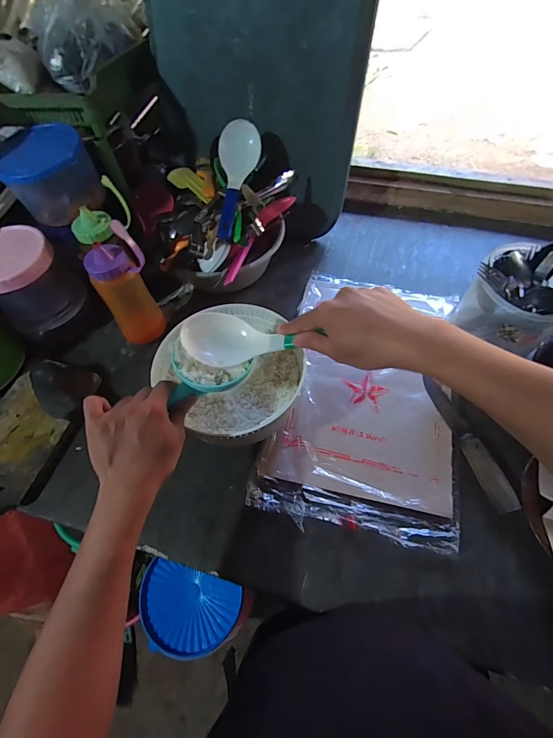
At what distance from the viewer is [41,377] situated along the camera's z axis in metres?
0.538

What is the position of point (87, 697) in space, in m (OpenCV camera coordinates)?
(-0.148, 0.258, 0.275)

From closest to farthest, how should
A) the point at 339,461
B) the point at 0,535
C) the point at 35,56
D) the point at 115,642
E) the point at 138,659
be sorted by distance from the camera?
the point at 115,642
the point at 339,461
the point at 35,56
the point at 0,535
the point at 138,659

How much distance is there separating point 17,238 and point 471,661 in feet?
2.749

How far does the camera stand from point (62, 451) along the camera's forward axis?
53.6 centimetres

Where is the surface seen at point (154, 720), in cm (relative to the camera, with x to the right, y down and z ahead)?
(-37.3, 107.7, 106.9)

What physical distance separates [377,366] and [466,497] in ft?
0.977

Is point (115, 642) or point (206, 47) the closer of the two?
point (115, 642)

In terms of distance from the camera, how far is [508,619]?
0.409m

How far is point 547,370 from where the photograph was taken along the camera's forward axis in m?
0.251

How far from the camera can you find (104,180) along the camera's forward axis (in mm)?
490

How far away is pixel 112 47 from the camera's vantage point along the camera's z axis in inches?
23.14

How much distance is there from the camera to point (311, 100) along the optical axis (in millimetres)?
596

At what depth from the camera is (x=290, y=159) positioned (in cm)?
65.8

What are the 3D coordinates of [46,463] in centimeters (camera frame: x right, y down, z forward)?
(-33.8, 13.9, 51.3)

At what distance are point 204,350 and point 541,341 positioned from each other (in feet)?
1.674

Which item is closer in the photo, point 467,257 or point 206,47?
point 206,47

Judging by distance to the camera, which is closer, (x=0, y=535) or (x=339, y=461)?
(x=339, y=461)

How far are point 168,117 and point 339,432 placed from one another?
676 millimetres

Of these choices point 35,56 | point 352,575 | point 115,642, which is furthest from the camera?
point 35,56

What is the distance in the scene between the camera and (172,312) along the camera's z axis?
0.668 metres

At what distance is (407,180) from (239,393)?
0.630 meters

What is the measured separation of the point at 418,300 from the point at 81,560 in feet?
2.040
